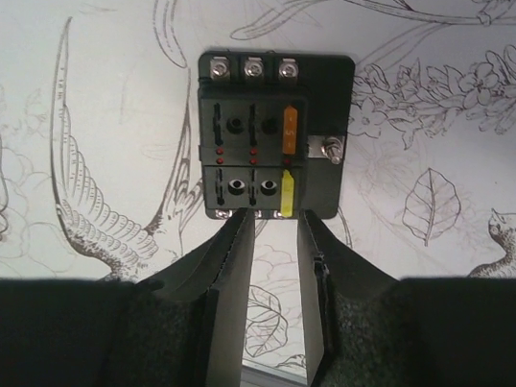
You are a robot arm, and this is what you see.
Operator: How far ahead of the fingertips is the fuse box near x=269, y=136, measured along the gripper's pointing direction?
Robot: Around 3.7 centimetres.
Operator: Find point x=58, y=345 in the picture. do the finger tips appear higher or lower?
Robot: Higher.
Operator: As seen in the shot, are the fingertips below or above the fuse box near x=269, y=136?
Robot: Below.
